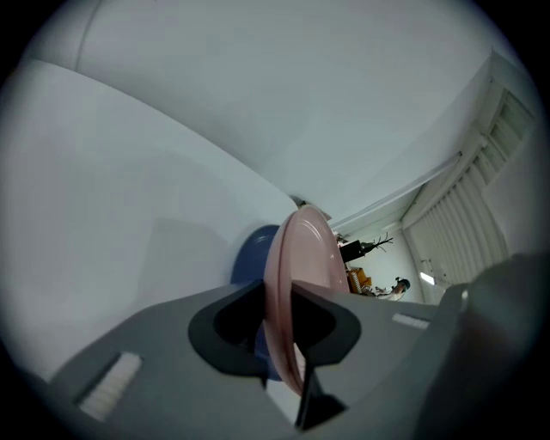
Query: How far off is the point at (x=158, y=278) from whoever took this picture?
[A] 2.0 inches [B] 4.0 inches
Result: B
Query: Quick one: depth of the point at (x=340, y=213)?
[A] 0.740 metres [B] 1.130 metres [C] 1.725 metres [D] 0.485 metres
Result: B
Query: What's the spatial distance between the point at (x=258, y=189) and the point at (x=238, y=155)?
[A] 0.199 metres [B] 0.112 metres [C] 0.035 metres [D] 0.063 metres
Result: A
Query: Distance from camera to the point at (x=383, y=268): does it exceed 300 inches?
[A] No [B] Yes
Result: A
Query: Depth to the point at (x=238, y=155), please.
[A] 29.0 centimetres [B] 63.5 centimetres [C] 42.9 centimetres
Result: C
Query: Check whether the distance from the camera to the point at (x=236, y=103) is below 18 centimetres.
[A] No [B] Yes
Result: A
